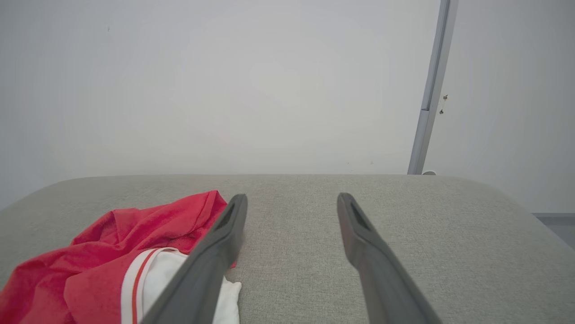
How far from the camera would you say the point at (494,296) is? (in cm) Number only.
22.4
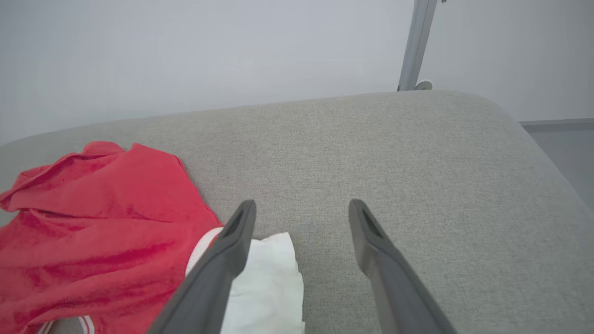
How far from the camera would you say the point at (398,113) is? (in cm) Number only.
36.6
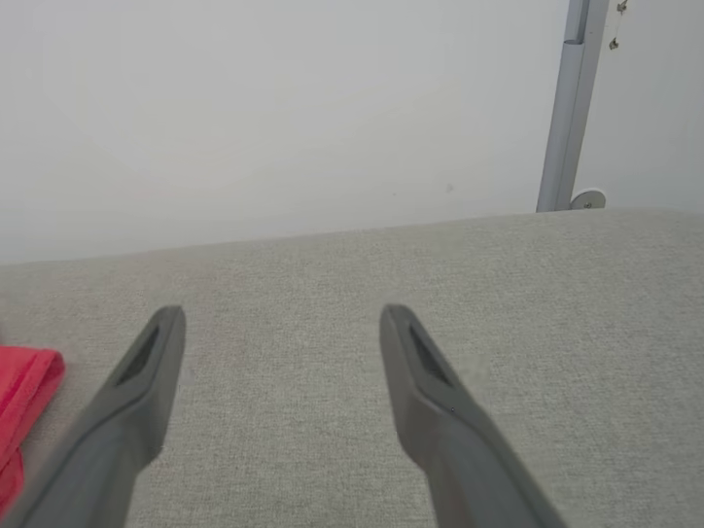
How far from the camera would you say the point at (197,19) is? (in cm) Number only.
46.2
